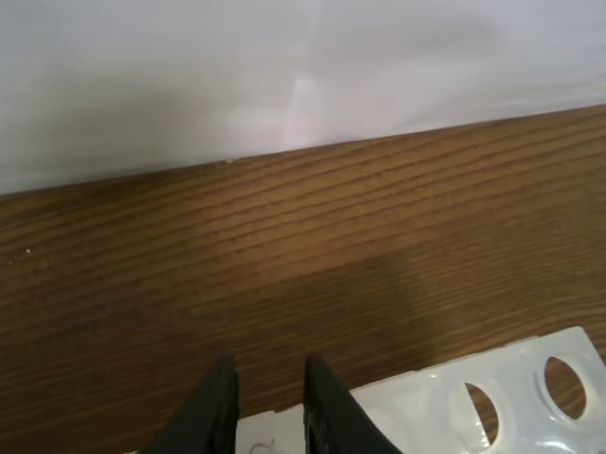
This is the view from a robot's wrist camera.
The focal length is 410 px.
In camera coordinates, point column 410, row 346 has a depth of 21.4 cm.
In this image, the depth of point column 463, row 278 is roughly 23.8 cm.
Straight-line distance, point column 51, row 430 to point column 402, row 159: 24.0 cm.
